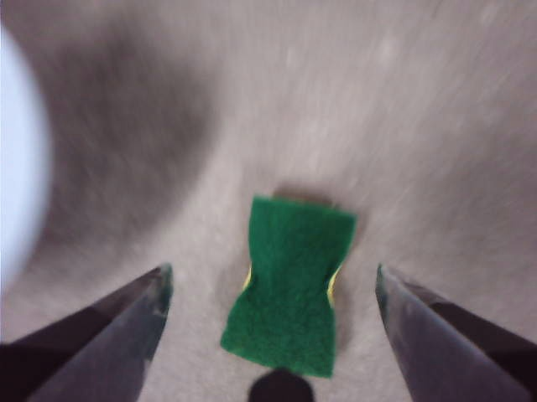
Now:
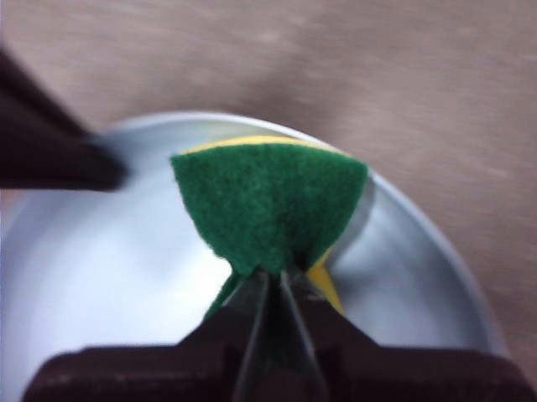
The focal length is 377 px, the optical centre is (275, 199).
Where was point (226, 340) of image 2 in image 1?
on the gripper
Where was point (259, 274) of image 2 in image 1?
on the gripper
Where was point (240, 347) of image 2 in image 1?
on the gripper
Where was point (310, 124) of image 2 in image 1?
[90, 44]
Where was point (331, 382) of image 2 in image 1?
on the gripper
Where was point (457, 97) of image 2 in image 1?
out of view
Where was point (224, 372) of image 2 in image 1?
on the gripper
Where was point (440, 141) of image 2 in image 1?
[225, 39]
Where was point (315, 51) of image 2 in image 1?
out of view
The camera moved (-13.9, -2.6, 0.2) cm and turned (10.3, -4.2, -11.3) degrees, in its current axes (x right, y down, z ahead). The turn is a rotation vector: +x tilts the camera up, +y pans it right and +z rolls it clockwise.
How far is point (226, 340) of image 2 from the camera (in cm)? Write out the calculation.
Same point in image 1: it moves with the camera, so can't triangulate
Depth ~ 8.1 cm
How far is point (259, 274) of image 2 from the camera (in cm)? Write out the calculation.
Same point in image 1: it moves with the camera, so can't triangulate
Depth ~ 11.8 cm
